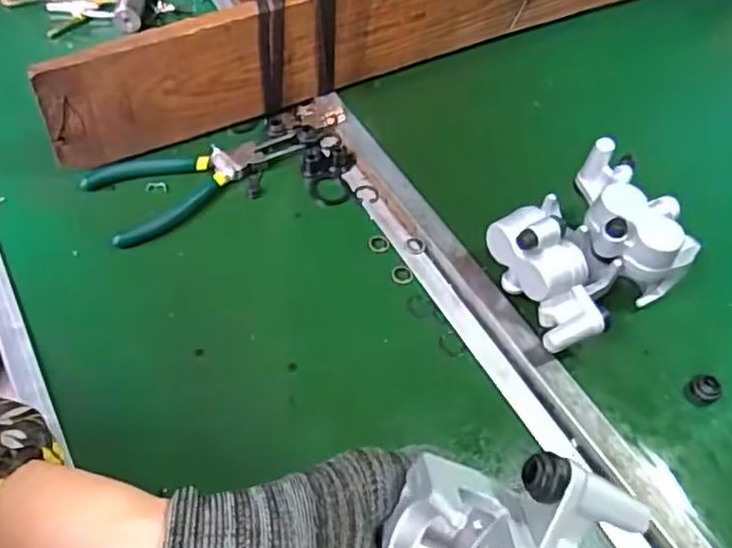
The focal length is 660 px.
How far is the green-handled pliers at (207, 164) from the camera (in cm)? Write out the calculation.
Opposite edges: (82, 188), (299, 139)
True size parallel to the image plane ≈ 16.9 cm
Size in pixels = √((299 - 82)² + (188 - 139)²) = 222 px
Distance from the camera = focal length × true size / size in pixels = 660 × 16.9 / 222 = 50.2 cm
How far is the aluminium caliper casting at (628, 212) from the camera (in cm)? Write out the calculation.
Opposite edges: (580, 169), (682, 279)
True size parallel to the image plane ≈ 10.6 cm
Size in pixels = √((682 - 580)² + (279 - 169)²) = 150 px
Distance from the camera = focal length × true size / size in pixels = 660 × 10.6 / 150 = 46.6 cm
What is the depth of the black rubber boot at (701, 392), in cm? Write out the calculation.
Opposite edges: (683, 390), (722, 390)
True size parallel to the image plane ≈ 2.5 cm
Size in pixels = 722 - 683 = 39 px
Distance from the camera = focal length × true size / size in pixels = 660 × 2.5 / 39 = 42.3 cm
